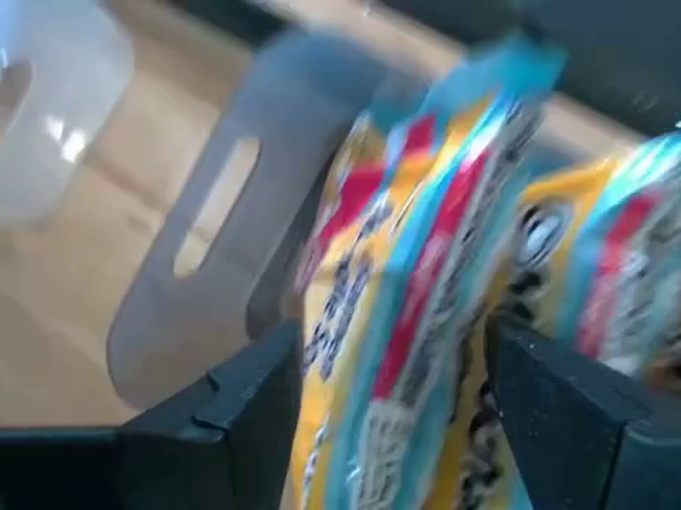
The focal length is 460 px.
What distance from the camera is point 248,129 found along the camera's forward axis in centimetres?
22.8

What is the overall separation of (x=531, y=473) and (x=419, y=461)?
3.5 centimetres

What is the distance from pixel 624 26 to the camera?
0.190 m

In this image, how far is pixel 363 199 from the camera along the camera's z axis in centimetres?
13.5

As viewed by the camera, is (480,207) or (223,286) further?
(223,286)

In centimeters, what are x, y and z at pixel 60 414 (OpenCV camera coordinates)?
(-15.5, 8.8, 25.7)

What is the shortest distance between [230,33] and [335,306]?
172 mm

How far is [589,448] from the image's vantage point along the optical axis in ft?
0.212

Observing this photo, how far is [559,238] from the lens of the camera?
97mm

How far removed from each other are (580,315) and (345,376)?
2.15 inches

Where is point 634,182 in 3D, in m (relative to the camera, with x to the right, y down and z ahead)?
(0.059, -0.015, 0.089)

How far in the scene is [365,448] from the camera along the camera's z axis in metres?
0.109

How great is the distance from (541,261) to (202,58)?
0.203m

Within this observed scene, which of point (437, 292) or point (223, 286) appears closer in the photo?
point (437, 292)

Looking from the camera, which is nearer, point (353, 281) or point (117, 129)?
point (353, 281)

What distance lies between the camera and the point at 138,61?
0.244m

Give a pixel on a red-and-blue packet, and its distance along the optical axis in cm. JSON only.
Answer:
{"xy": [382, 335], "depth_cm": 10.7}

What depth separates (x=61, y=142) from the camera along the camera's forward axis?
0.826ft
